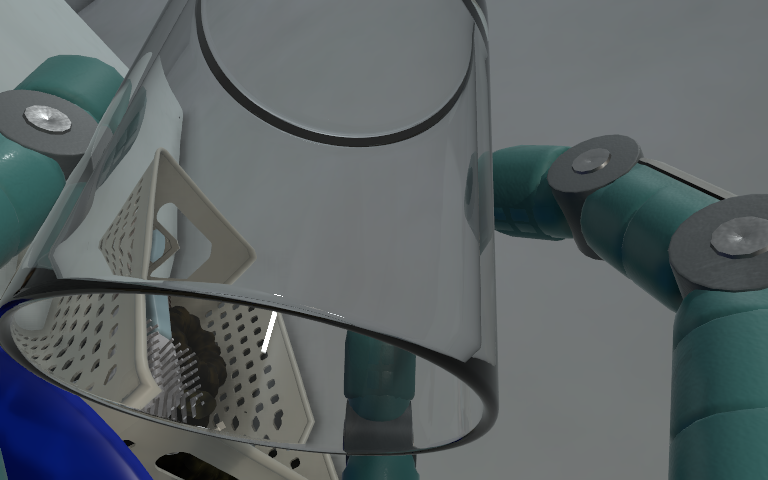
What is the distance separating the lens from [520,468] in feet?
1.101

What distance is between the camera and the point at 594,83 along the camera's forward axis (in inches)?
19.62

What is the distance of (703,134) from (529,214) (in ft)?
1.186

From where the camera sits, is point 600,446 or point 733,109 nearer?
point 600,446

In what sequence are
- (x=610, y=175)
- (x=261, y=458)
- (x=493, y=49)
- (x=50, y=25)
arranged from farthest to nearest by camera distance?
(x=50, y=25), (x=493, y=49), (x=261, y=458), (x=610, y=175)

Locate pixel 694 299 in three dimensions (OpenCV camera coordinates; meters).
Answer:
(0.037, 0.007, 0.074)

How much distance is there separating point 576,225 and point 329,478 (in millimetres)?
317

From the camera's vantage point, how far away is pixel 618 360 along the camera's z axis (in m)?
0.347

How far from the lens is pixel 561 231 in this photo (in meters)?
0.112

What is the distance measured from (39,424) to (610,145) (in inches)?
7.38

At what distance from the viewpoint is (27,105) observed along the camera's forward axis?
0.094 m

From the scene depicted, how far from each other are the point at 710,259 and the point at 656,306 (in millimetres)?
306

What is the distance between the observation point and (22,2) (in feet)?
2.395

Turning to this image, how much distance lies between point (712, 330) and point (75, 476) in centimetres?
20.1

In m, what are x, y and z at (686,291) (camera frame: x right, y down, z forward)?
(0.038, 0.007, 0.078)

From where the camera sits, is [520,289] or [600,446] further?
[520,289]

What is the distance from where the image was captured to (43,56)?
0.683 m

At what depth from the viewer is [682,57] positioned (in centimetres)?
46.9

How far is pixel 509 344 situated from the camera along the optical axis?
1.268 feet

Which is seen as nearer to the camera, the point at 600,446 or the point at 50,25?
the point at 600,446

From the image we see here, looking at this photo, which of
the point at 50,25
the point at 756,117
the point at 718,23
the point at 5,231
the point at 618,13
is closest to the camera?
the point at 5,231

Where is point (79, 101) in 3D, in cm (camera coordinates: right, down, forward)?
(-5.0, -2.3, 10.1)

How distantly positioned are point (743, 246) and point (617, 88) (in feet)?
1.469
